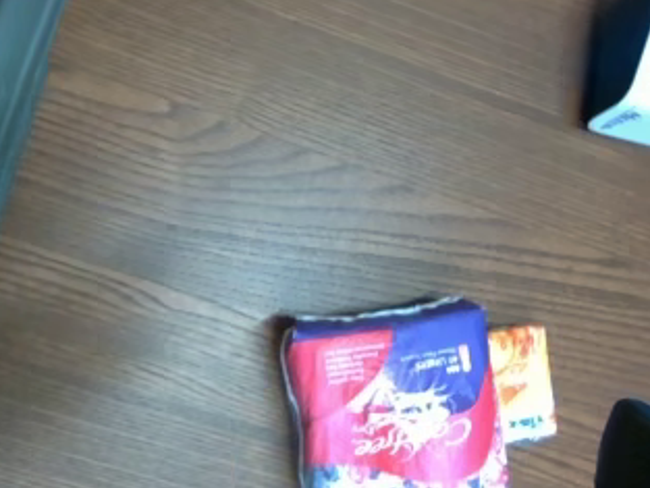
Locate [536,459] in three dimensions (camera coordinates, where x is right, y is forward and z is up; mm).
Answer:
(152, 526, -157)

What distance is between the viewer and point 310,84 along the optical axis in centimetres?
49.1

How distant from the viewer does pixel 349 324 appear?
0.443 m

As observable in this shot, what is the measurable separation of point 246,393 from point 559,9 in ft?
1.282

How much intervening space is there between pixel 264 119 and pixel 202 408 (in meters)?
0.205

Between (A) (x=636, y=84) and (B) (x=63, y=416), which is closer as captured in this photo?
(B) (x=63, y=416)

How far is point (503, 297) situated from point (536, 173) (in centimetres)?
10.1

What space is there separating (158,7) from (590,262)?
1.244 ft

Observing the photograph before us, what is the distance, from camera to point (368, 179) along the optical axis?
0.500 metres

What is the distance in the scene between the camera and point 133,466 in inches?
17.19

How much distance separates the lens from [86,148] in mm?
439

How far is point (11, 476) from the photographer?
41.3 cm

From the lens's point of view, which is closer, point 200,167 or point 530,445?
point 200,167

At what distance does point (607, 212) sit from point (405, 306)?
18.5 cm

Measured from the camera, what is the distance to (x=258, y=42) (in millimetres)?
481

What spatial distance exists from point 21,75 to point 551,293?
0.442m

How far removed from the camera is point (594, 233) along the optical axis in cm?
55.4

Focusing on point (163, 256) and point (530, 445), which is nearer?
point (163, 256)

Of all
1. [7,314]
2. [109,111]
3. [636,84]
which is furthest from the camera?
[636,84]

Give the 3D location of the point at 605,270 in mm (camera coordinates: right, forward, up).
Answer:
(214, 555, -20)

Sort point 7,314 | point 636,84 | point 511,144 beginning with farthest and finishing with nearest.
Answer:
point 511,144 > point 636,84 > point 7,314

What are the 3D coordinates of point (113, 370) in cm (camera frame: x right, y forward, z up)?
(-14.0, 43.6, -8.4)

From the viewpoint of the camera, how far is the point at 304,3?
494 mm
